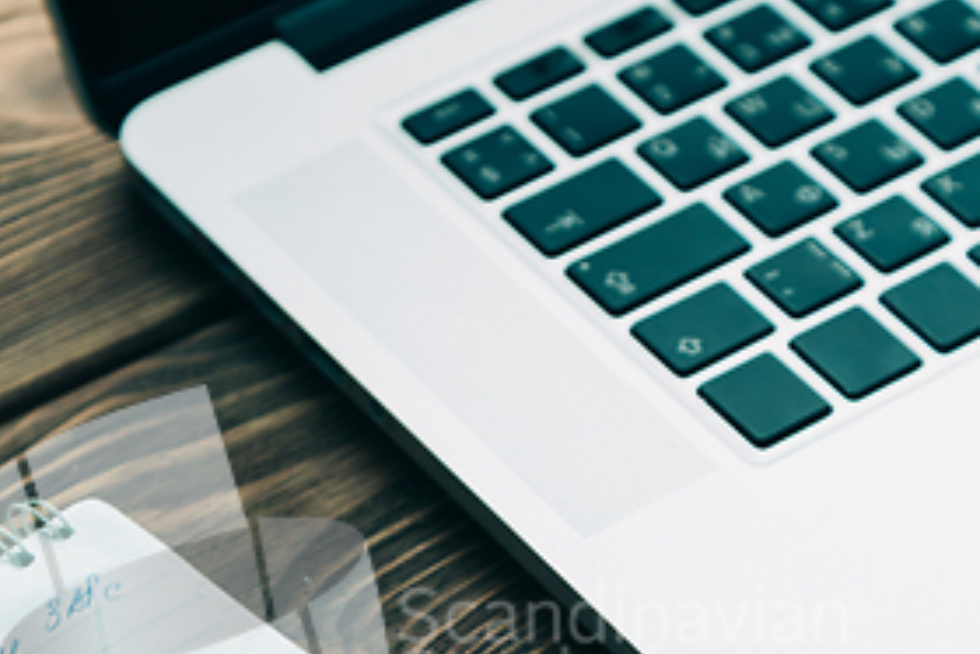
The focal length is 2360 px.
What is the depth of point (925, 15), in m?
0.429
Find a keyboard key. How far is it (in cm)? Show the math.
Location: (656, 260)
Edge pixels: (582, 288), (733, 232)
Apparent span = √((733 - 582)² + (288 - 232)²) = 161 px
Real span ≈ 2.7 cm
Depth = focal length × real span / apparent span = 2360 × 2.7 / 161 = 39.6 cm
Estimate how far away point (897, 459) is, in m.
0.375
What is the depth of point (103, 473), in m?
0.411
